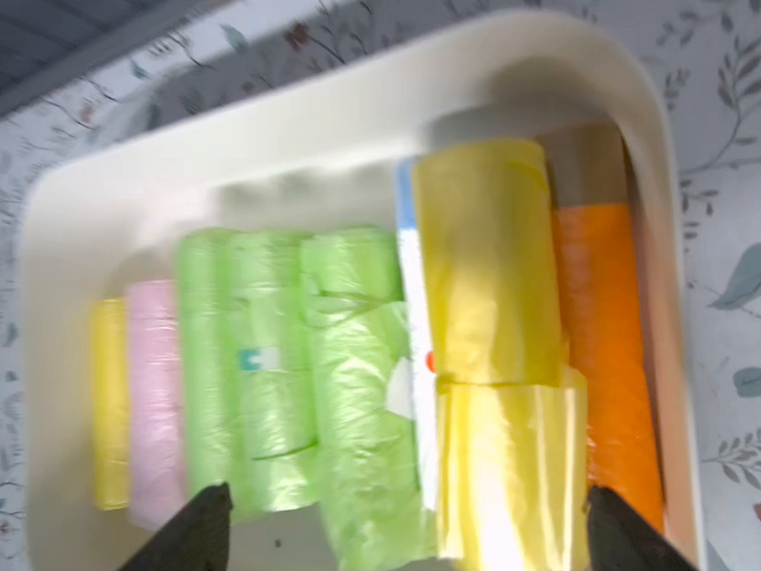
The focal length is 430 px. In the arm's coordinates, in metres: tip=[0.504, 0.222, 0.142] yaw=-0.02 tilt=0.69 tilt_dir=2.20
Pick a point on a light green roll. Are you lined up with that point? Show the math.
Light green roll: pixel (261, 254)
Going straight down, the gripper lands at: (473, 455)
Offset right in the picture ≈ -0.122 m
Offset up in the picture ≈ 0.064 m
Picture right, in the arm's axes = (cos(yaw), sin(yaw)) = (cos(-0.02), sin(-0.02)) = (1.000, -0.020)
Picture up, in the arm's axes = (-sin(yaw), cos(yaw)) = (0.020, 1.000)
Move = offset right × picture right + offset up × picture up = -0.122 × (1.000, -0.020) + 0.064 × (0.020, 1.000) = (-0.121, 0.066) m
New position = tip + move = (0.504, 0.222) + (-0.121, 0.066) = (0.383, 0.288) m
Length of the move = √((-0.121)² + 0.066²) = 0.138 m
Lined up (within 0.02 m)? 0.138 ≥ 0.02, so no
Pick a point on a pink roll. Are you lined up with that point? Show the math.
Pink roll: pixel (155, 369)
Going straight down, the gripper lands at: (473, 455)
Offset right in the picture ≈ -0.211 m
Offset up in the picture ≈ 0.004 m
Picture right, in the arm's axes = (cos(yaw), sin(yaw)) = (cos(-0.02), sin(-0.02)) = (1.000, -0.020)
Picture up, in the arm's axes = (-sin(yaw), cos(yaw)) = (0.020, 1.000)
Move = offset right × picture right + offset up × picture up = -0.211 × (1.000, -0.020) + 0.004 × (0.020, 1.000) = (-0.211, 0.008) m
New position = tip + move = (0.504, 0.222) + (-0.211, 0.008) = (0.293, 0.230) m
Length of the move = √((-0.211)² + 0.008²) = 0.211 m
Lined up (within 0.02 m)? 0.211 ≥ 0.02, so no
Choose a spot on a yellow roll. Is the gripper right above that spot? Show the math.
Yellow roll: pixel (108, 313)
Going straight down, the gripper lands at: (473, 455)
Offset right in the picture ≈ -0.266 m
Offset up in the picture ≈ 0.033 m
Picture right, in the arm's axes = (cos(yaw), sin(yaw)) = (cos(-0.02), sin(-0.02)) = (1.000, -0.020)
Picture up, in the arm's axes = (-sin(yaw), cos(yaw)) = (0.020, 1.000)
Move = offset right × picture right + offset up × picture up = -0.266 × (1.000, -0.020) + 0.033 × (0.020, 1.000) = (-0.265, 0.038) m
New position = tip + move = (0.504, 0.222) + (-0.265, 0.038) = (0.239, 0.260) m
Length of the move = √((-0.265)² + 0.038²) = 0.268 m
Lined up (within 0.02 m)? 0.268 ≥ 0.02, so no
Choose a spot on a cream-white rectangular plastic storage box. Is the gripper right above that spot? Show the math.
Cream-white rectangular plastic storage box: pixel (287, 158)
Going straight down, the gripper lands at: (473, 455)
Offset right in the picture ≈ -0.122 m
Offset up in the picture ≈ 0.115 m
Picture right, in the arm's axes = (cos(yaw), sin(yaw)) = (cos(-0.02), sin(-0.02)) = (1.000, -0.020)
Picture up, in the arm's axes = (-sin(yaw), cos(yaw)) = (0.020, 1.000)
Move = offset right × picture right + offset up × picture up = -0.122 × (1.000, -0.020) + 0.115 × (0.020, 1.000) = (-0.120, 0.117) m
New position = tip + move = (0.504, 0.222) + (-0.120, 0.117) = (0.384, 0.339) m
Length of the move = √((-0.120)² + 0.117²) = 0.168 m
Lined up (within 0.02 m)? 0.168 ≥ 0.02, so no
